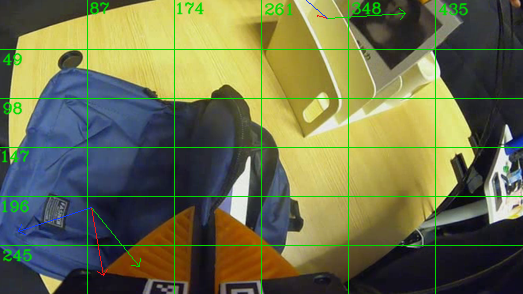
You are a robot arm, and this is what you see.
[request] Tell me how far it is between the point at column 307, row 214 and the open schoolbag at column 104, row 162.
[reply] 34 cm
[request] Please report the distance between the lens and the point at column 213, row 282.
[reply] 8 cm
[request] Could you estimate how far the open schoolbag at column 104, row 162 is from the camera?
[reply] 26 cm
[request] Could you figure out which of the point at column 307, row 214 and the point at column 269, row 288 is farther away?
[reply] The point at column 307, row 214
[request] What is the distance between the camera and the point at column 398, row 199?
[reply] 51 cm
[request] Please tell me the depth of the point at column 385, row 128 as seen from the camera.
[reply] 56 cm
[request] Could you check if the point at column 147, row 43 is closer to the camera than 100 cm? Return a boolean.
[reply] True
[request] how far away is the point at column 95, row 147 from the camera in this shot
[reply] 26 cm
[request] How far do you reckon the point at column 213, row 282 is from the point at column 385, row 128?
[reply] 58 cm
